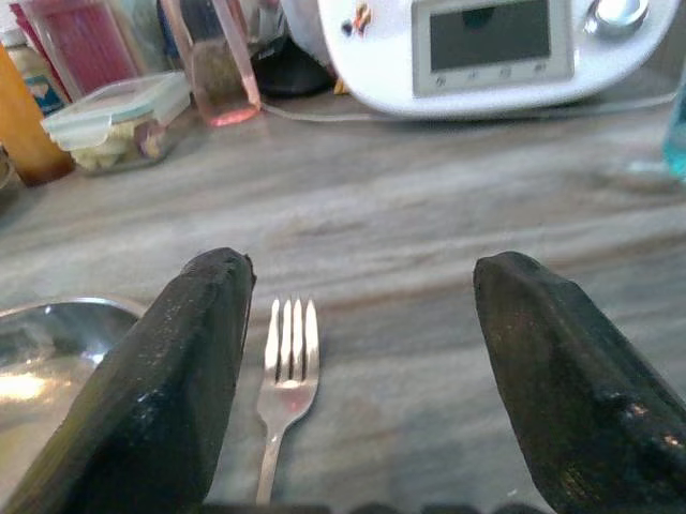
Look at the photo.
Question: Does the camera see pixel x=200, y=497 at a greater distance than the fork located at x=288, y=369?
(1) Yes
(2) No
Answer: (2) No

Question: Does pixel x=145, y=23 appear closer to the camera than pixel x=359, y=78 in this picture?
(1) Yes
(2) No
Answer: (2) No

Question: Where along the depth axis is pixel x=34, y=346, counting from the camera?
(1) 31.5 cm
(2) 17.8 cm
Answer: (2) 17.8 cm

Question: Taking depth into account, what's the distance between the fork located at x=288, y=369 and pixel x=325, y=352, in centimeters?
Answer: 1.6 cm.

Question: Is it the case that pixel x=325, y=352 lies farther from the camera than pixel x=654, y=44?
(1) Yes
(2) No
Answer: (2) No

